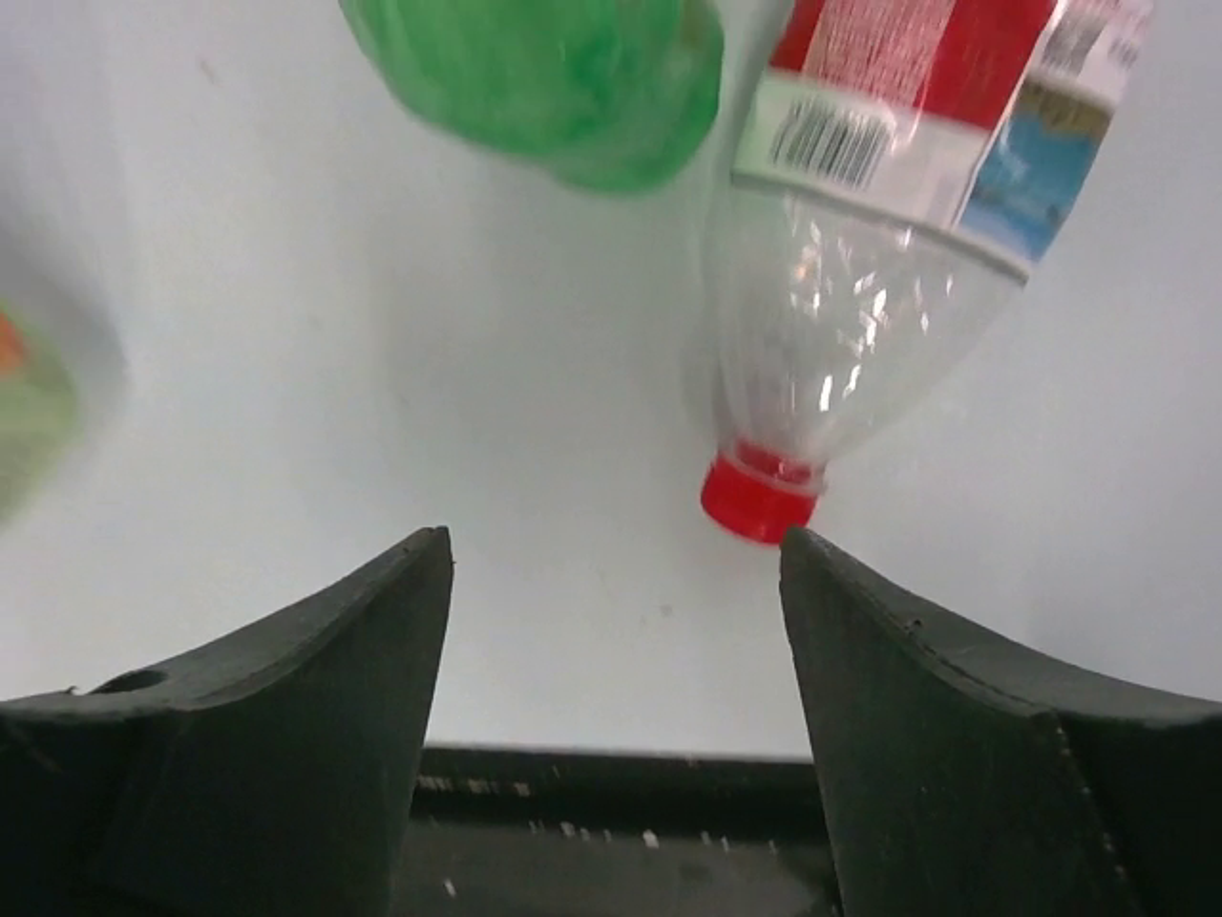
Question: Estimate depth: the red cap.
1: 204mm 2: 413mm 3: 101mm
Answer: 1

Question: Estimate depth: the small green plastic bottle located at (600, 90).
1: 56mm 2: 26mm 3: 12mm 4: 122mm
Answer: 4

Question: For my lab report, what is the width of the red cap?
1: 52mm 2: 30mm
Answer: 2

